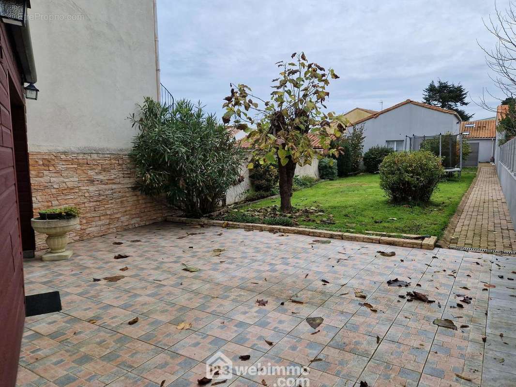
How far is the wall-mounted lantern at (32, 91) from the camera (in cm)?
573.8
